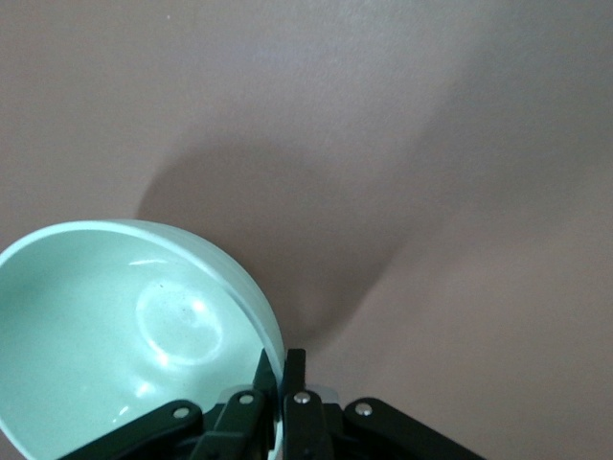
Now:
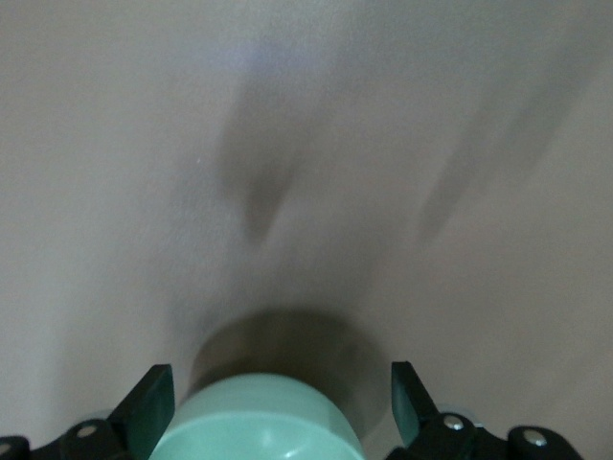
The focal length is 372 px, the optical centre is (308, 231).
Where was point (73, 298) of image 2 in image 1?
[20, 153]
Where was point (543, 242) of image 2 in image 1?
[519, 162]
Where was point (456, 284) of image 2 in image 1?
[420, 198]
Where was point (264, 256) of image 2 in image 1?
[220, 133]
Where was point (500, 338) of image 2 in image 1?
[466, 278]
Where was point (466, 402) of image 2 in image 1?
[422, 357]
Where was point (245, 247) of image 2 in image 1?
[202, 120]
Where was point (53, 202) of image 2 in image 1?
[22, 41]
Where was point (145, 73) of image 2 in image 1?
out of view
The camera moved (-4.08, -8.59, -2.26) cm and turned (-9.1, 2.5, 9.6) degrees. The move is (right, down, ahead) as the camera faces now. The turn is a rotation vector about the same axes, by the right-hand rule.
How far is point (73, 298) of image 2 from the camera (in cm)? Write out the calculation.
In image 1: (20, 153)
Lens distortion: small
With the camera's turn undone = (20, 153) rotated by (9.1, -2.5, -9.6) degrees = (-33, 140)
Parallax in y = 140 - 298 = -158 px
Pixels from centre = 140 - 231 = -91 px
Depth = (focal length · move down - pixels from centre · move ahead) / parallax = (372 · (-8.59) - (-91) · (-2.26)) / (-158) = (-3195.48 - 205.66) / (-158) = -3401.14 / (-158) = 21.5 cm
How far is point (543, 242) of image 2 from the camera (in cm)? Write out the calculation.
In image 1: (519, 162)
Lens distortion: small
With the camera's turn undone = (519, 162) rotated by (9.1, -2.5, -9.6) degrees = (488, 67)
Parallax in y = 67 - 242 = -175 px
Pixels from centre = 67 - 231 = -164 px
Depth = (focal length · move down - pixels from centre · move ahead) / parallax = (372 · (-8.59) - (-164) · (-2.26)) / (-175) = (-3195.48 - 370.64) / (-175) = -3566.12 / (-175) = 20.4 cm
